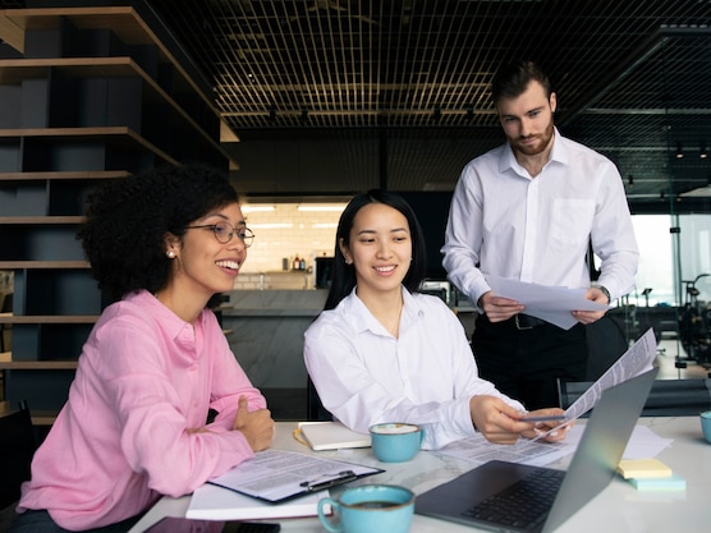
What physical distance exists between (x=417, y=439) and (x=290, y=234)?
896 centimetres

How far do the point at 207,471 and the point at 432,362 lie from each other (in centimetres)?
81

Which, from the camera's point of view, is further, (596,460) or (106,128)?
(106,128)

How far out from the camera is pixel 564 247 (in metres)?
2.17

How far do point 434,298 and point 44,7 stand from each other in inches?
137

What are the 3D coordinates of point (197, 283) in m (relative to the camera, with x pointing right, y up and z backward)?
(-0.37, -0.04, -1.41)

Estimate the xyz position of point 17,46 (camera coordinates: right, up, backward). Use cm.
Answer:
(-253, 165, -459)

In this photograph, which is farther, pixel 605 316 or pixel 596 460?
pixel 605 316

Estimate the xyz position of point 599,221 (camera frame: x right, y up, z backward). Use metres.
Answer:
(0.90, 0.17, -2.22)

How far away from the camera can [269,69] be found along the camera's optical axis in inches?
235

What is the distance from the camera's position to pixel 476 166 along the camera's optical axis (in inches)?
92.2

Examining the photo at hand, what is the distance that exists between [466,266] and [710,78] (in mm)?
3674

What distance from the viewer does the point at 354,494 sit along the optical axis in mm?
776

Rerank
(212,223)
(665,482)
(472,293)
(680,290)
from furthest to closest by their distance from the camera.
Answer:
1. (680,290)
2. (472,293)
3. (212,223)
4. (665,482)

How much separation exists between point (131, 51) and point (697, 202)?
4230 millimetres

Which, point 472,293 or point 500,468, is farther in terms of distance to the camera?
point 472,293

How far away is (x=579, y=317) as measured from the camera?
1980mm

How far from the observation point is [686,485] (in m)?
1.00

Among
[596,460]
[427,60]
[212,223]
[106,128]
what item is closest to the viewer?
[596,460]

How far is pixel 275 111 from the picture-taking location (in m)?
7.28

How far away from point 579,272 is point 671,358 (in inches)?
106

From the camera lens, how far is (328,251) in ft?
32.6

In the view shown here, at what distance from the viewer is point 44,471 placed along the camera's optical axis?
1216 mm
